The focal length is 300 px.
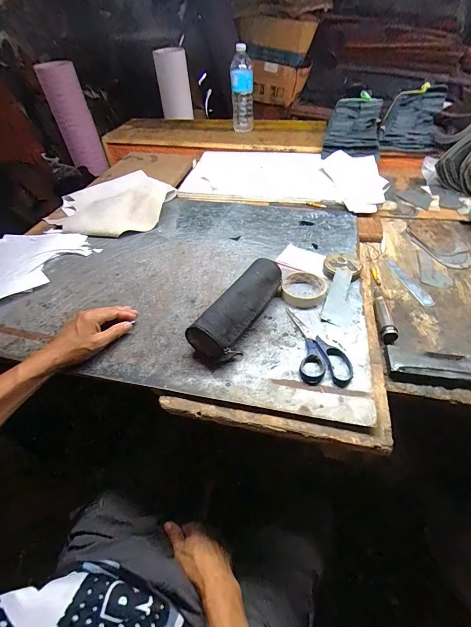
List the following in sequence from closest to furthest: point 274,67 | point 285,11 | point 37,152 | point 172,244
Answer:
point 172,244 < point 37,152 < point 285,11 < point 274,67

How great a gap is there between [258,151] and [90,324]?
2.922ft

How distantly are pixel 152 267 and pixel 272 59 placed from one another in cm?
229.1

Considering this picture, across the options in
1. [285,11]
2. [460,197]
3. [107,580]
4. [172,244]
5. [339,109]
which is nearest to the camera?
[107,580]

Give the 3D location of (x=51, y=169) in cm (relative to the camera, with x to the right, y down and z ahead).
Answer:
(-117.9, -92.5, 192.8)

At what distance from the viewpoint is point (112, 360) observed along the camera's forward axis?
48.9 cm

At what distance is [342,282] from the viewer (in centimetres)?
58.7

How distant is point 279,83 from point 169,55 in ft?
2.665

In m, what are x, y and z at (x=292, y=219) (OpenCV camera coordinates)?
(0.151, -0.250, 0.802)

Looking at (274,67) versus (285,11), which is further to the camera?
(274,67)

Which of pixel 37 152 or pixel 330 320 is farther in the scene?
pixel 37 152

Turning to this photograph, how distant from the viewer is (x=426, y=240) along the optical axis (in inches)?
29.23

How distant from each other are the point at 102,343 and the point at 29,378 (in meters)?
0.106

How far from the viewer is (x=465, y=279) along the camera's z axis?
0.643 metres

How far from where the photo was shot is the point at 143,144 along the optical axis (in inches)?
46.84

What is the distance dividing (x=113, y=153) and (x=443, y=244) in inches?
50.53

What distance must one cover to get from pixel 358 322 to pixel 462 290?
27.7cm

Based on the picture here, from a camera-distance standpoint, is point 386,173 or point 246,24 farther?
point 246,24

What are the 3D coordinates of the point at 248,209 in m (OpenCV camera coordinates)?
(0.037, -0.292, 0.848)

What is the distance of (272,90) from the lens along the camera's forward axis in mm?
2271

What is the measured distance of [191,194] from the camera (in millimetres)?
923

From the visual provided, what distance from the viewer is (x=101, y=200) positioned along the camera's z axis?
866 mm

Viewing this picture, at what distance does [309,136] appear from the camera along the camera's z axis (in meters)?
1.101
